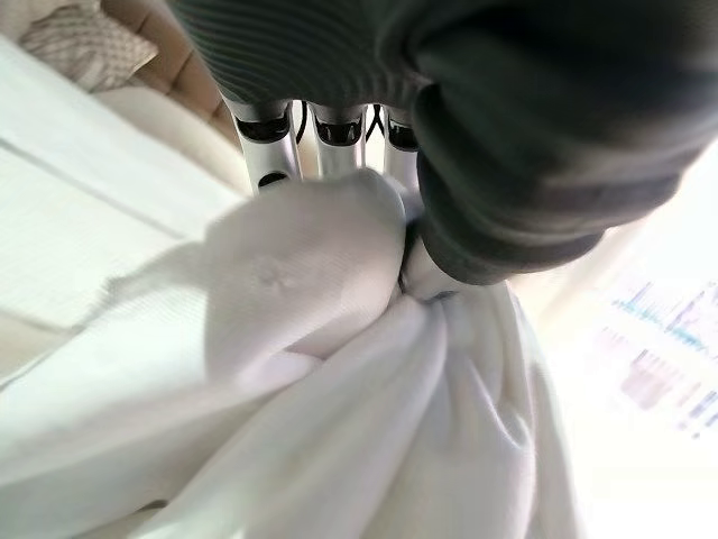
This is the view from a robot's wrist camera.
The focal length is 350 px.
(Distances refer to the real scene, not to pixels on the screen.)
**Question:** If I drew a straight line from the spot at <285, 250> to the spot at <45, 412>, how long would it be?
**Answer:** 0.079 m

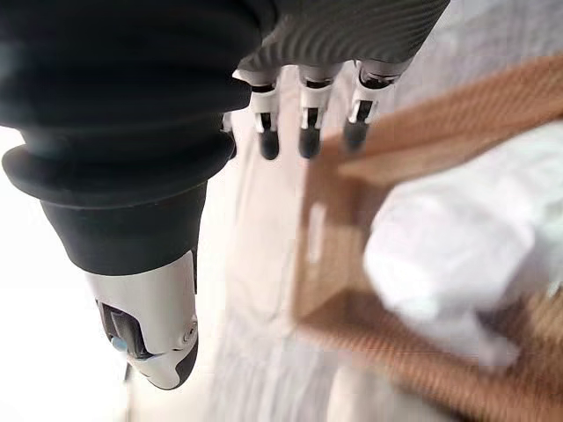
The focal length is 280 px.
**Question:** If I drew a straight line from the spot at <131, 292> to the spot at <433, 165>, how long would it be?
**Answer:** 0.425 m

